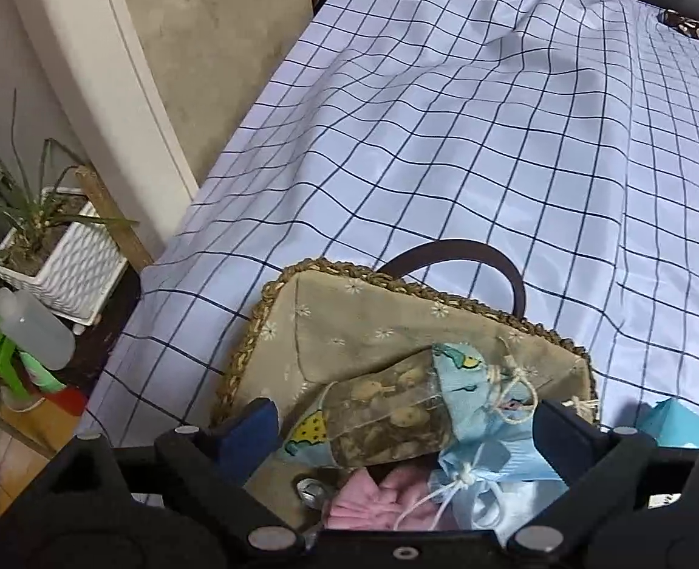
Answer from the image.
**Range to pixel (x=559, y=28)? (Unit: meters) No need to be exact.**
0.48 m

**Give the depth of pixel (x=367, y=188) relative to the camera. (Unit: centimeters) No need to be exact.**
37 cm

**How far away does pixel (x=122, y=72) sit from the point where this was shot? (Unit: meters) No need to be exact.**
0.34 m

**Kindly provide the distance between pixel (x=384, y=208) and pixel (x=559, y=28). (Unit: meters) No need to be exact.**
0.39 m

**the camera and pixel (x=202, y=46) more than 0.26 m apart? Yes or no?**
yes

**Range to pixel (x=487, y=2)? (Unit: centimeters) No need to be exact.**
52 cm

